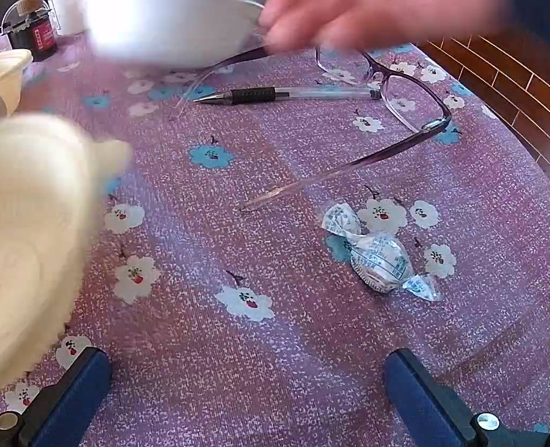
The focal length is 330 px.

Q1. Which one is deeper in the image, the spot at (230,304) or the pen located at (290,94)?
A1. The pen located at (290,94), it's more distant.

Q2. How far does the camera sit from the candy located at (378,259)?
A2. The camera is 11.8 cm from the candy located at (378,259).

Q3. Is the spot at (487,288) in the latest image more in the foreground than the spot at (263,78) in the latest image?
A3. Yes

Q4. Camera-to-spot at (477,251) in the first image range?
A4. 14.4 cm.

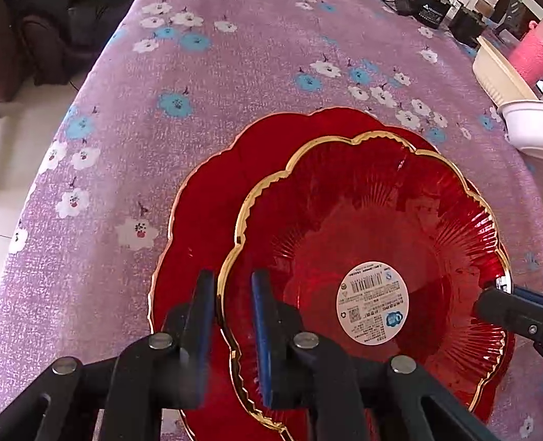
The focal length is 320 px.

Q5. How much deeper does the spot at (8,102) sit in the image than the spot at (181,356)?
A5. My estimate is 85.0 cm.

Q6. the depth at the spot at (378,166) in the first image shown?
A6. 17.8 cm, roughly.

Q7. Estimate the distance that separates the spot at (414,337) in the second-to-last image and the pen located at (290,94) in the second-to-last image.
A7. Straight line: 17.3 cm.

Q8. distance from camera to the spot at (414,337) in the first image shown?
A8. 11.5 cm or so.

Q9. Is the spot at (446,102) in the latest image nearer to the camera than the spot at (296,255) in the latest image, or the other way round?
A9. The spot at (296,255) in the latest image, by the look of it.

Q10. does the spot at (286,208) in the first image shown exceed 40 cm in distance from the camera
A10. No

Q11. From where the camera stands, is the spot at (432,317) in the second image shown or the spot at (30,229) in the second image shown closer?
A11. The spot at (30,229) in the second image shown is nearer.

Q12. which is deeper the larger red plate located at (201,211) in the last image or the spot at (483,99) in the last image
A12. I think the spot at (483,99) in the last image.

